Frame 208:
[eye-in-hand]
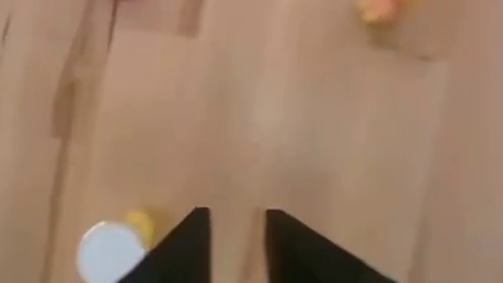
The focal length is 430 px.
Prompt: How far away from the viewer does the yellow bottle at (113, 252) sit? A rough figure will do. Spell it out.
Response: sixteen centimetres

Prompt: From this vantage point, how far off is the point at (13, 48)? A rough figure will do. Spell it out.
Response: twenty-one centimetres

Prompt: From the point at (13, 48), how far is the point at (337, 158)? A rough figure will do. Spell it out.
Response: eighteen centimetres

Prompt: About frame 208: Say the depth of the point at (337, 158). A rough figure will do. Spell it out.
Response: twenty-three centimetres

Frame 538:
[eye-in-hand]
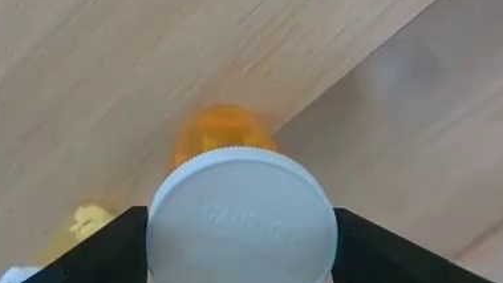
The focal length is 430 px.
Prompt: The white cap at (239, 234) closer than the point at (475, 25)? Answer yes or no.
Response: yes

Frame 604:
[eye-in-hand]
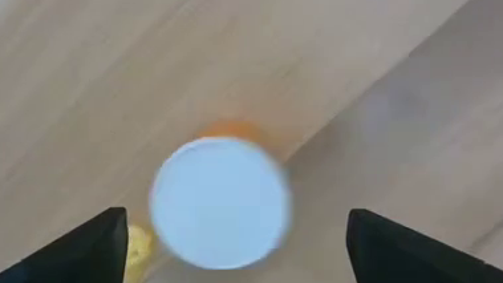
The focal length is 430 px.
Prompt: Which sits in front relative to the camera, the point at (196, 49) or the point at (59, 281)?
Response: the point at (59, 281)

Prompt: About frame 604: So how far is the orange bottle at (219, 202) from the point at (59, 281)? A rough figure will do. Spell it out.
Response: eight centimetres

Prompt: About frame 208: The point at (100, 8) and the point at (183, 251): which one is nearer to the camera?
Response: the point at (183, 251)

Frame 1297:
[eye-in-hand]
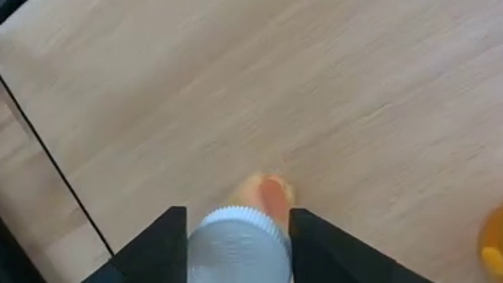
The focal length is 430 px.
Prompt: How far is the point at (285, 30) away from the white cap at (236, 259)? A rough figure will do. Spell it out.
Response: nine centimetres

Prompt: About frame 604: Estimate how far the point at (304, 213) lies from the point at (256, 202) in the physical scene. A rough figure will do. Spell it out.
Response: twelve centimetres

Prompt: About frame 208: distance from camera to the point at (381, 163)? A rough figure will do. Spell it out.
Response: twenty-three centimetres

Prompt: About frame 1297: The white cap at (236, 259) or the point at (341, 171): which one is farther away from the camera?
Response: the point at (341, 171)

